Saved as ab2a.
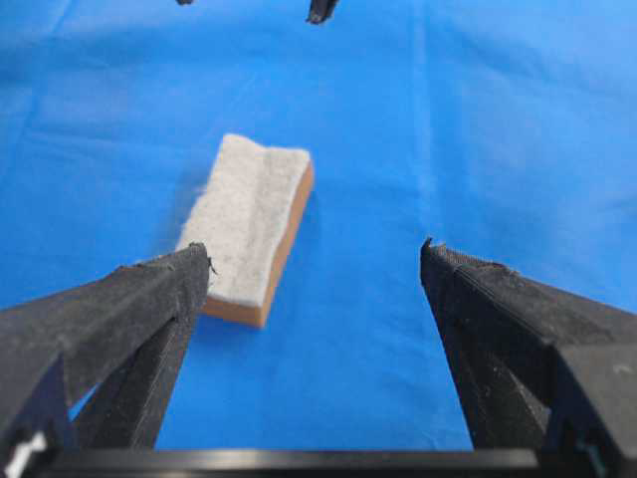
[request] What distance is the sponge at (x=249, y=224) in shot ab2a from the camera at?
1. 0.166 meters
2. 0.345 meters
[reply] 2
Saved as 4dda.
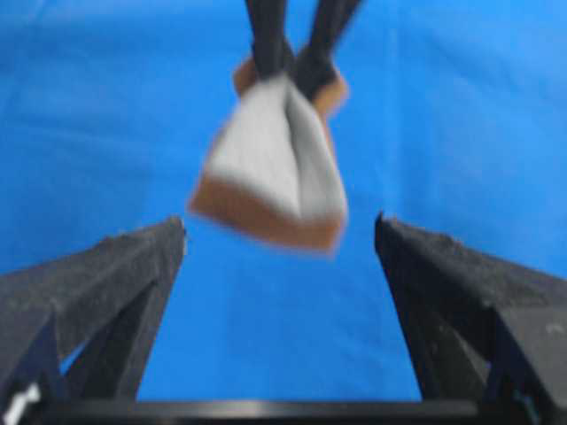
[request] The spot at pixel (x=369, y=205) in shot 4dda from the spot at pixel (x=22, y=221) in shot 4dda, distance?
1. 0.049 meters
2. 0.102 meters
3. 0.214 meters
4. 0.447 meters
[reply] 3
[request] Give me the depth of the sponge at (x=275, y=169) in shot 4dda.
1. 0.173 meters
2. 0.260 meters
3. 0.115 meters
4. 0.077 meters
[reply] 1
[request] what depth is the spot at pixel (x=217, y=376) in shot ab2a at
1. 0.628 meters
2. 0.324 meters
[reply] 2
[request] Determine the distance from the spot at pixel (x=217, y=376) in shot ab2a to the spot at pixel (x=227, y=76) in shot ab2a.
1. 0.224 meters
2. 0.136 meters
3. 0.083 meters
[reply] 1
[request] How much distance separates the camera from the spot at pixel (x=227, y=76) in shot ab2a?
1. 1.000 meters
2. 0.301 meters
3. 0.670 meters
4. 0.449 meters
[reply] 4
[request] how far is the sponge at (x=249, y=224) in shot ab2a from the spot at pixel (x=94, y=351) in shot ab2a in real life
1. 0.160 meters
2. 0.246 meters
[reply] 2
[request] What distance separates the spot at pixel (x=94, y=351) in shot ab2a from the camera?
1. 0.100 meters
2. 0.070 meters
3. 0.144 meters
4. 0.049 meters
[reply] 1
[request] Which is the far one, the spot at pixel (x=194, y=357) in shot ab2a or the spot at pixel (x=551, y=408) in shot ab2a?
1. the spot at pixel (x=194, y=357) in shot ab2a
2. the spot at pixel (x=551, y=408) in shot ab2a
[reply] 1
